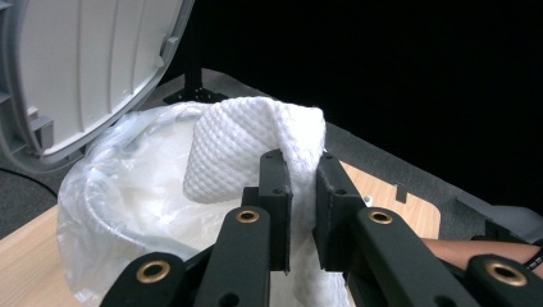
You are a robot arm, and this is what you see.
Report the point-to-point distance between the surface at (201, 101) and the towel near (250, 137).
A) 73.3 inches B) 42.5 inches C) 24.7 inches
A
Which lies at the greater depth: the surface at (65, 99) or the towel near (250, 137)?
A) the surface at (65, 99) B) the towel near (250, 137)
A
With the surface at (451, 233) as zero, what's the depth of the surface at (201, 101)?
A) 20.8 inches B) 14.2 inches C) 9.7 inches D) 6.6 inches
A
